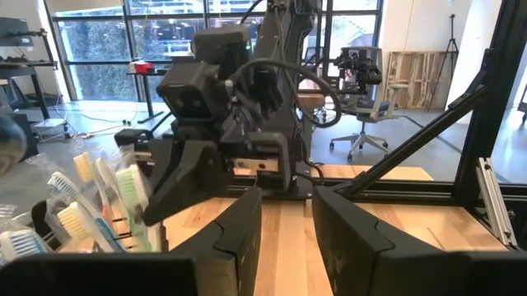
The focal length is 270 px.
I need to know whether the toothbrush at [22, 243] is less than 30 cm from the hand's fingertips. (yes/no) Yes
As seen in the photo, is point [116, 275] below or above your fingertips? Below
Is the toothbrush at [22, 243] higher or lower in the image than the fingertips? Lower
